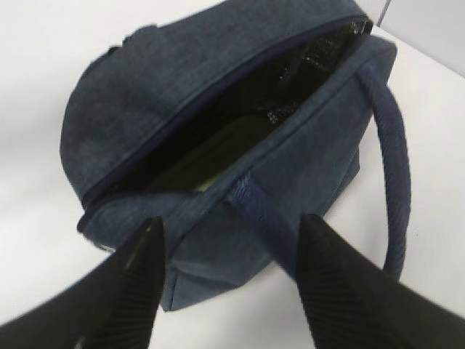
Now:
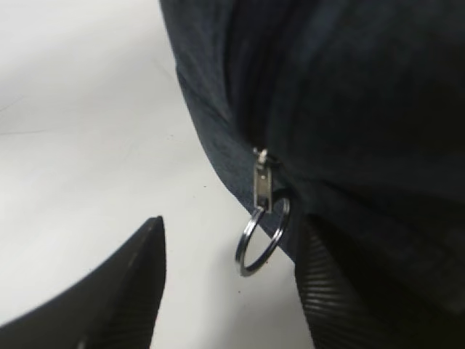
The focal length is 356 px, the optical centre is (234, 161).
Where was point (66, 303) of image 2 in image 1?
on the gripper
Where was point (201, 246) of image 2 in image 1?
[86, 255]
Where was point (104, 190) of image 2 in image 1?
[27, 216]
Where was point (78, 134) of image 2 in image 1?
[10, 174]
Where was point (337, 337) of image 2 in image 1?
on the gripper
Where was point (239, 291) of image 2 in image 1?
hidden
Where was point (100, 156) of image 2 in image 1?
[25, 192]
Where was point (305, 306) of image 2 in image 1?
on the gripper
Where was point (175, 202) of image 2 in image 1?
[73, 227]
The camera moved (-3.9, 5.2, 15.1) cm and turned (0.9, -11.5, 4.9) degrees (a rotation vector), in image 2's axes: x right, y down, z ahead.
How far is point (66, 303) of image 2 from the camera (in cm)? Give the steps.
In image 1: it moves with the camera, so can't triangulate
Depth by eye ≈ 7.1 cm
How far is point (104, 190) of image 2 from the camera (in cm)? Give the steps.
In image 1: (27, 216)
Lens distortion: small
Without the rotation = (27, 216) rotated by (-0.9, 11.5, -4.9) degrees = (118, 230)
Disparity in y = 230 − 190 = 40 px
Pixels from centre = 230 − 161 = 69 px
Depth = (focal length × move down − pixels from centre × move ahead) ÷ disparity = (356 × 5.2 − 69 × 15.1) ÷ 40 = (1851.2 − 1041.9) ÷ 40 = 809.3 ÷ 40 = 20.2 cm
